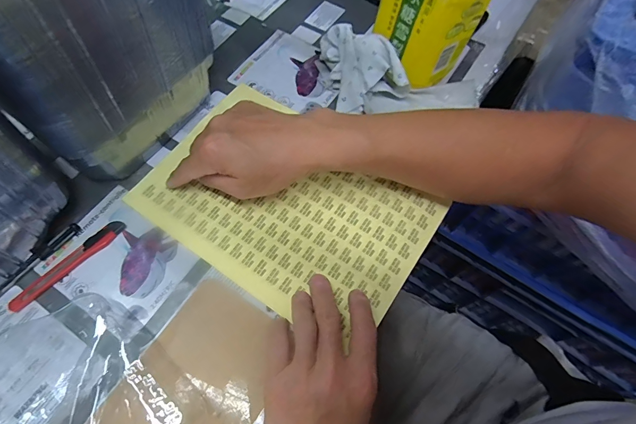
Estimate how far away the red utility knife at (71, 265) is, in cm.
33.7
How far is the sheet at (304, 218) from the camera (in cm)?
36.5
